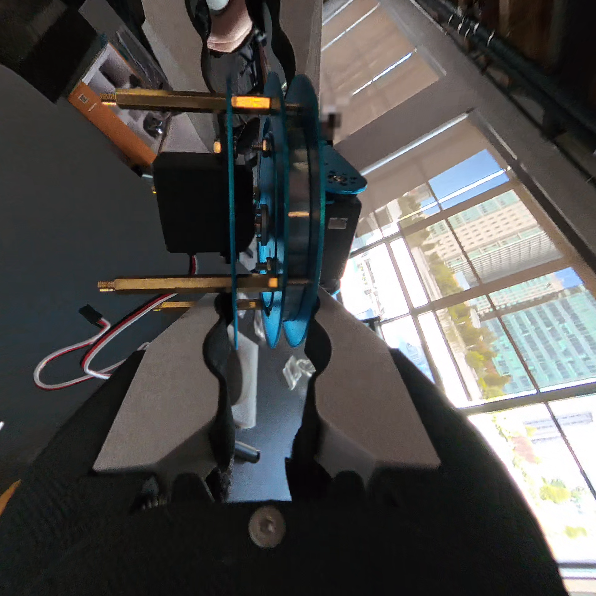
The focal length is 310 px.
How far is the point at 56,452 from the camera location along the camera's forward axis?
0.059 m

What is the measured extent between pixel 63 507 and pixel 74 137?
1.226 feet

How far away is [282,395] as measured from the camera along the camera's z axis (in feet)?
1.583

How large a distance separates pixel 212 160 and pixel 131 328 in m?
0.214

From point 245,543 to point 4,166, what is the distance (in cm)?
32.5

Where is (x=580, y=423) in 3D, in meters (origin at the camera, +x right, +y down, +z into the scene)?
(2.306, 1.067, 2.762)

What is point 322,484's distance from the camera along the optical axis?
28.5cm

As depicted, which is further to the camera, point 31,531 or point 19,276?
point 19,276

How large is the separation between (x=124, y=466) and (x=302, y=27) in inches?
6.94

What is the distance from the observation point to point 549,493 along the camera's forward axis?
2.666m

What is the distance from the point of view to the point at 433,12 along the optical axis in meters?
5.248

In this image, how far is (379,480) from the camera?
0.063 metres

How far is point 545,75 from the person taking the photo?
10.242ft

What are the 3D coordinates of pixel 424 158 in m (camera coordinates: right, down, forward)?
(1.726, -1.935, 4.663)

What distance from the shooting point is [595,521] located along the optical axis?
248.3 centimetres

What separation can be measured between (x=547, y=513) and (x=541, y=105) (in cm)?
367.5

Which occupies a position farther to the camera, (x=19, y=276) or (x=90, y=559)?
(x=19, y=276)

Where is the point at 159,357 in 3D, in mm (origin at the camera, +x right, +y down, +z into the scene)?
(-41, 18, 86)

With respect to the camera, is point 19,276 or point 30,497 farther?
point 19,276

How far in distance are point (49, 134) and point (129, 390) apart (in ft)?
1.089

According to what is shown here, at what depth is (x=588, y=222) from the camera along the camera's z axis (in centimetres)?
316.1
